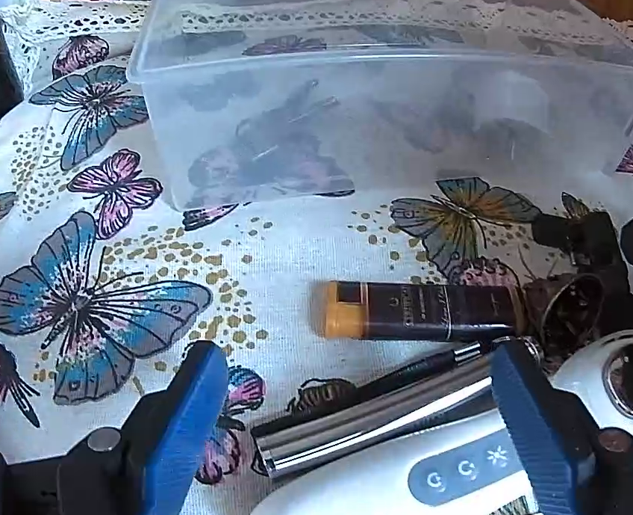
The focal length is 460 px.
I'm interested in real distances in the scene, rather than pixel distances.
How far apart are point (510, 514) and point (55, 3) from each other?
37.6 centimetres

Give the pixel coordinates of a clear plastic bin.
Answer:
(391, 84)

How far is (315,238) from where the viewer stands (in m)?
0.192

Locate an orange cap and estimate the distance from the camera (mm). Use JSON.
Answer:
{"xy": [345, 318], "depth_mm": 161}

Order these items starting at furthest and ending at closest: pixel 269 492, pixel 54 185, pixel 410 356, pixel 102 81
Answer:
pixel 102 81 > pixel 54 185 > pixel 410 356 > pixel 269 492

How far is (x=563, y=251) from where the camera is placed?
0.195 meters

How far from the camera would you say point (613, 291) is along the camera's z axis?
157 millimetres

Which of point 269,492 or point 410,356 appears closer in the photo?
point 269,492

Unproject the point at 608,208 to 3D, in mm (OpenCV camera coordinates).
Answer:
(158, -25, 213)

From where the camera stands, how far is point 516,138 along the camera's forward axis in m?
0.204

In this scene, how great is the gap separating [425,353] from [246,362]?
6.5 cm

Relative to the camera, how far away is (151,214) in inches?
7.91

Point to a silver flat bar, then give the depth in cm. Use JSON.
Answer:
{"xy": [369, 424], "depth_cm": 13.2}

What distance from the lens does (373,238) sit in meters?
0.192

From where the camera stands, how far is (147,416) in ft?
0.276

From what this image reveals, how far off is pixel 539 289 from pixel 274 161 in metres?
0.120

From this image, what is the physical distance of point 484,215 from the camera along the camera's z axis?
203 millimetres

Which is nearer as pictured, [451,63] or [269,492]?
[269,492]

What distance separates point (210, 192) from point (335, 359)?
0.299 feet

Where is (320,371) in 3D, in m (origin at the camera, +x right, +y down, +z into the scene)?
(0.001, 0.040, 0.158)
